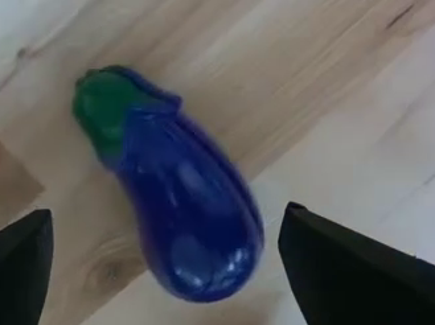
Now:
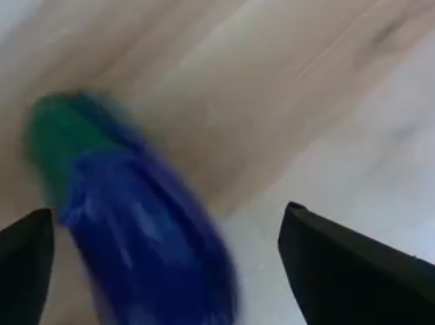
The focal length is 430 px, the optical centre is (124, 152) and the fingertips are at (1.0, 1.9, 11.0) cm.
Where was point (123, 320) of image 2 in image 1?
[166, 254]
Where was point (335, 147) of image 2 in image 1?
[348, 118]
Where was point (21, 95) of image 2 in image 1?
[86, 64]
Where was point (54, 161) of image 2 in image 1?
[101, 124]
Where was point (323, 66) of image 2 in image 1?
[341, 46]
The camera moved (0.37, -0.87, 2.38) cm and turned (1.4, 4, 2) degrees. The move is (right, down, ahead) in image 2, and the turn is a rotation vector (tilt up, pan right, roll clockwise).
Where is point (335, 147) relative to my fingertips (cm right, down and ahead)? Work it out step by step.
Match in image 1: (348, 118)
Lens distortion: small
Without the rotation = (348, 118) rotated by (-1.4, -4, -2) degrees = (310, 122)
Disparity in x = 310 - 335 = -25 px
Pixels from centre = 310 - 124 = 186 px
Depth = (focal length × move right - pixels from centre × move ahead) / disparity = (430 × 0.37 - 186 × 2.38) / (-25) = (159.1 - 442.68) / (-25) = -283.58 / (-25) = 11.3 cm
Right of the camera = (x - centre x) × depth / focal length = (335 - 124) × 11.3 / 430 = 5.5 cm
Down from the camera = (y - centre y) × depth / focal length = (147 - 152) × 11.3 / 430 = -0.1 cm
Offset = (right, down, depth) - fingertips = (5.5, -0.1, 11.3) - (1.0, 1.9, 11.0) = (4.5, -2.0, 0.3) cm
Is that point where the fingertips would close? maybe
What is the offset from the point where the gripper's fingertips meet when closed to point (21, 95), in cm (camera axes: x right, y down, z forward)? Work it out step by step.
Match in image 1: (86, 64)
Lens distortion: small
Without the rotation = (86, 64) rotated by (-1.4, -4, -2) degrees = (53, 76)
Disparity in x = 53 - 21 = 32 px
Pixels from centre = 53 - 124 = -71 px
Depth = (focal length × move right - pixels from centre × move ahead) / disparity = (430 × 0.37 - (-71) × 2.38) / 32 = (159.1 - (-168.98)) / 32 = 328.08 / 32 = 10.3 cm
Right of the camera = (x - centre x) × depth / focal length = (21 - 124) × 10.3 / 430 = -2.5 cm
Down from the camera = (y - centre y) × depth / focal length = (95 - 152) × 10.3 / 430 = -1.4 cm
Offset = (right, down, depth) - fingertips = (-2.5, -1.4, 10.3) - (1.0, 1.9, 11.0) = (-3.5, -3.3, -0.7) cm
Is that point where the fingertips would close? no
